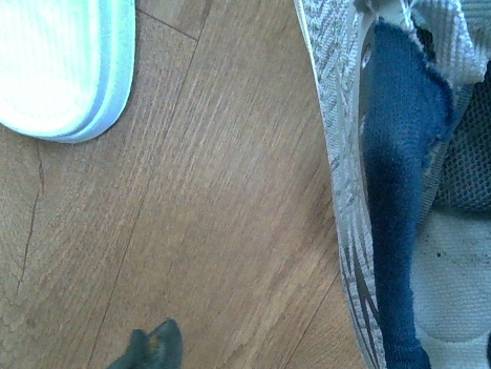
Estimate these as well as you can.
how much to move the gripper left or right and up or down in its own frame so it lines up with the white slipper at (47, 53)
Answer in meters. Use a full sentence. In the gripper frame, pointing the fingers straight at the white slipper at (47, 53) calls for a shift of 0.117m left and 0.051m up.
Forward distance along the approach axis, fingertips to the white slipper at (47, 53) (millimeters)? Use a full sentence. The fingertips would come level with the white slipper at (47, 53) after a forward move of 124mm.
